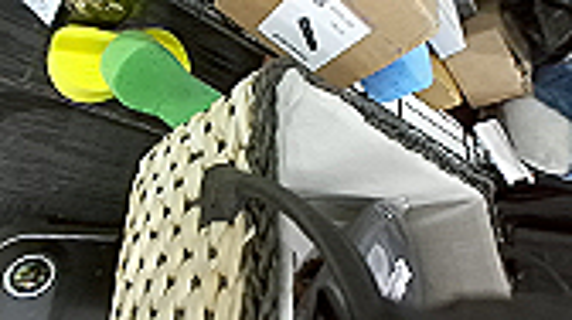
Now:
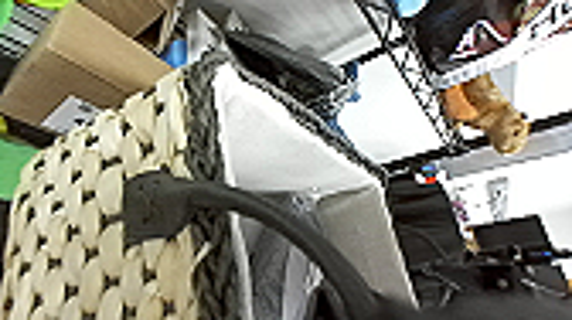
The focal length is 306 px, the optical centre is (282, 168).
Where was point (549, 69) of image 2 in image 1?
out of view
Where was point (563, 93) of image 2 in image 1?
out of view
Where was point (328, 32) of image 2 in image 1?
out of view
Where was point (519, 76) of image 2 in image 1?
out of view
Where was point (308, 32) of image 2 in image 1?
out of view
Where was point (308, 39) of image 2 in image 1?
out of view
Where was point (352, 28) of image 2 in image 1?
out of view
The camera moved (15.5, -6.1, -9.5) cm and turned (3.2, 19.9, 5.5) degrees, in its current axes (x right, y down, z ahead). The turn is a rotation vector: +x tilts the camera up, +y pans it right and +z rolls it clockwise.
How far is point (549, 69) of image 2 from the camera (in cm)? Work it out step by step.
In image 1: out of view, so can't triangulate
Depth ~ 96.7 cm
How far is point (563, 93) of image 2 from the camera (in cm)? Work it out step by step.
In image 1: out of view, so can't triangulate
Depth ~ 109.9 cm
